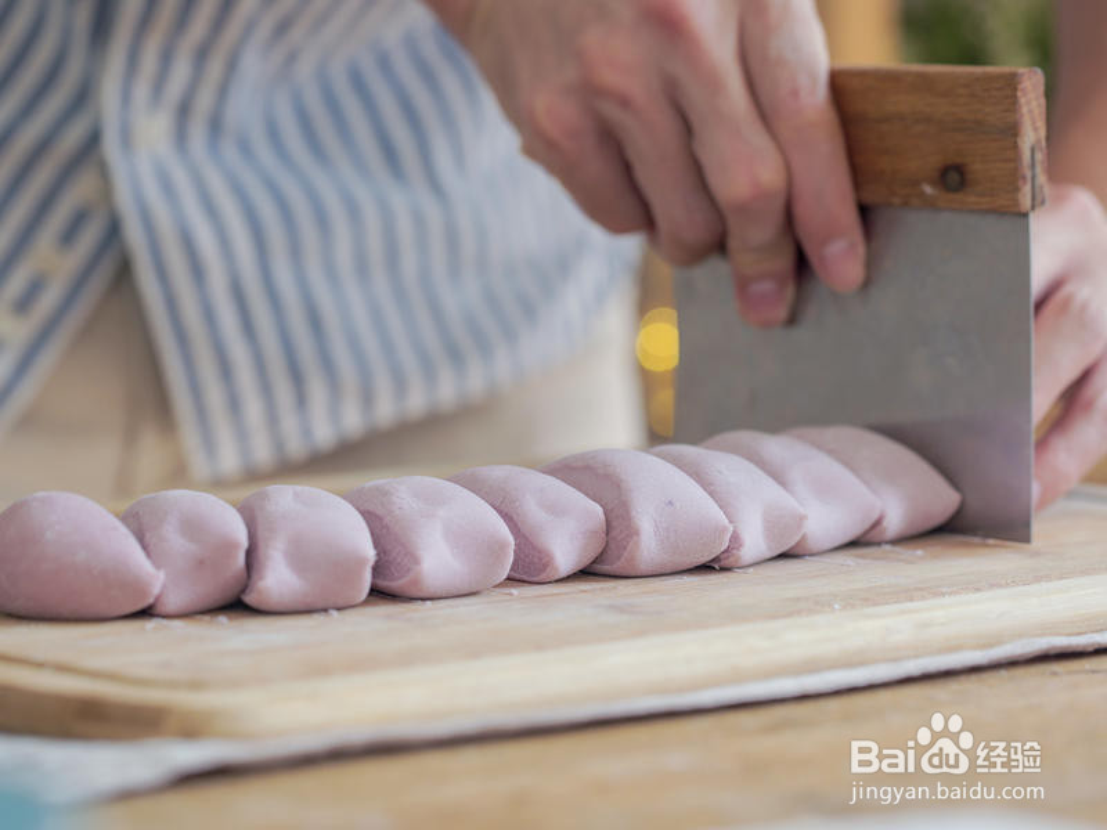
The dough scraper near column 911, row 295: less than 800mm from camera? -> yes
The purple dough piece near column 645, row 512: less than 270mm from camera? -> no
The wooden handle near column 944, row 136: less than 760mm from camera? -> yes
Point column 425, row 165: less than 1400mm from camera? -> yes
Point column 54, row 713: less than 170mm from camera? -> no
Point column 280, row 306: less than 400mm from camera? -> no
